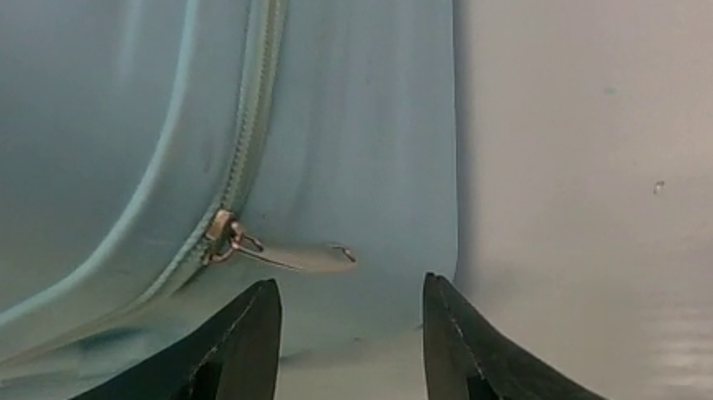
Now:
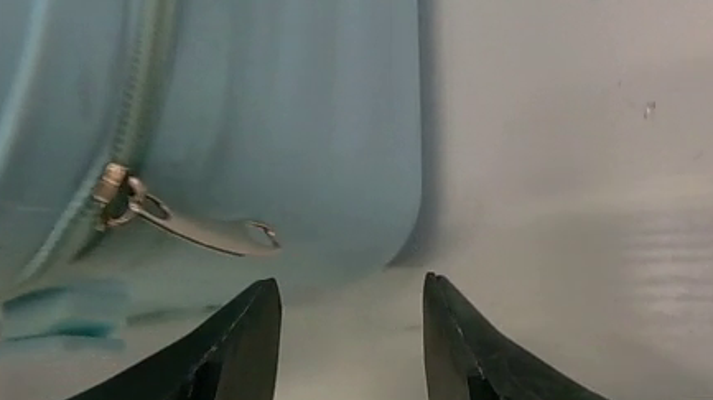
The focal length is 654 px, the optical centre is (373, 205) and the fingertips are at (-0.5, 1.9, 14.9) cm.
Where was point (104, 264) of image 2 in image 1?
[192, 300]
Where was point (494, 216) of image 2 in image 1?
[524, 277]
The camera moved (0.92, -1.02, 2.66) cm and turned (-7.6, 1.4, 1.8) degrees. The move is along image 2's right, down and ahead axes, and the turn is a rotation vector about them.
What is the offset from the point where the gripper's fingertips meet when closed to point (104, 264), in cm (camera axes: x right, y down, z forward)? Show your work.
Same point in image 1: (192, 300)
Lens distortion: small
With the camera's turn undone = (192, 300) rotated by (7.6, -1.4, -1.8) degrees = (178, 219)
Shift in x = 178 - 104 = 74 px
Pixels from centre = 178 - 373 = -195 px
Depth = (focal length * move right - pixels from centre * move ahead) / shift = (654 * 0.92 - (-195) * 2.66) / 74 = (601.68 - (-518.7)) / 74 = 1120.38 / 74 = 15.1 cm
Right of the camera = (x - centre x) * depth / focal length = (104 - 373) * 15.1 / 654 = -6.2 cm
Down from the camera = (y - centre y) * depth / focal length = (264 - 205) * 15.1 / 654 = 1.4 cm
Offset = (right, down, depth) - fingertips = (-6.2, 1.4, 15.1) - (-0.5, 1.9, 14.9) = (-5.7, -0.5, 0.2) cm
If I closed now, would that point be between the fingertips? no
